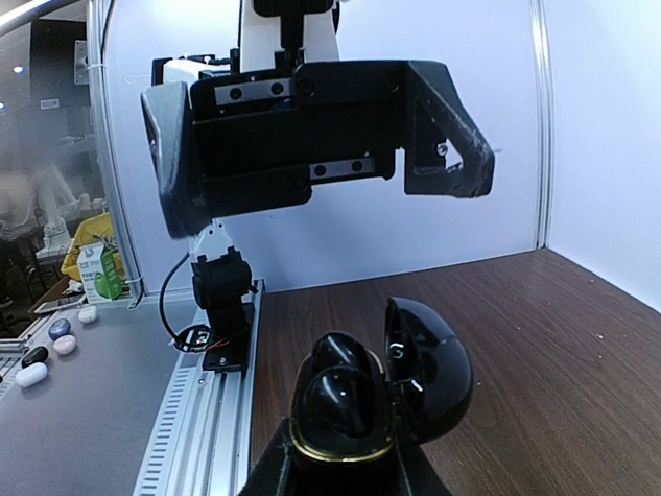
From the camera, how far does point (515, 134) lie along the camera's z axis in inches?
29.09

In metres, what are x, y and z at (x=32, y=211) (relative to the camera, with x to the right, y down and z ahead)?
(-1.146, -0.137, 1.024)

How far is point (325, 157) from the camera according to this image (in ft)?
0.559

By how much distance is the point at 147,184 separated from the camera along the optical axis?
0.664 metres

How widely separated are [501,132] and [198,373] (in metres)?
0.790

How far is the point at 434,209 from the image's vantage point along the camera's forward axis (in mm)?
768

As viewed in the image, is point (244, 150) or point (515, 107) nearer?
point (244, 150)

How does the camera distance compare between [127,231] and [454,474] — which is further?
[127,231]

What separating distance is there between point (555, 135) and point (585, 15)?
0.310m

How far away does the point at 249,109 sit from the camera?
0.157m

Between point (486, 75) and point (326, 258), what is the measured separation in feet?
1.815

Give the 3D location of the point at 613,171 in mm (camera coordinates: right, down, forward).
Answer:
(579, -155, 553)

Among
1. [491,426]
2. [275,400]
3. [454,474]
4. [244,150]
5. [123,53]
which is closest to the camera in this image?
[244,150]

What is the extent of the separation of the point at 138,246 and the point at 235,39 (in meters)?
0.482

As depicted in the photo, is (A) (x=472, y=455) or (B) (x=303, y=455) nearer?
(B) (x=303, y=455)

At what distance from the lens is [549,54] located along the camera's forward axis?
65.6 centimetres

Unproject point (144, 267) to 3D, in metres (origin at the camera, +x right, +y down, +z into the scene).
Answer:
(-0.416, 0.045, 0.719)

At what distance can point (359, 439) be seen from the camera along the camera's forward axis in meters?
0.061

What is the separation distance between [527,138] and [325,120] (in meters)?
0.789

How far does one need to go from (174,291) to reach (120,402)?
34.3cm

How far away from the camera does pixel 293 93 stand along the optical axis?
146 mm

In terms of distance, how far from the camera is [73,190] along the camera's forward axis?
103.1 centimetres

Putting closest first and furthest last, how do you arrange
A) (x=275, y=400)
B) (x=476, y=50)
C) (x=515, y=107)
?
(x=275, y=400) < (x=476, y=50) < (x=515, y=107)
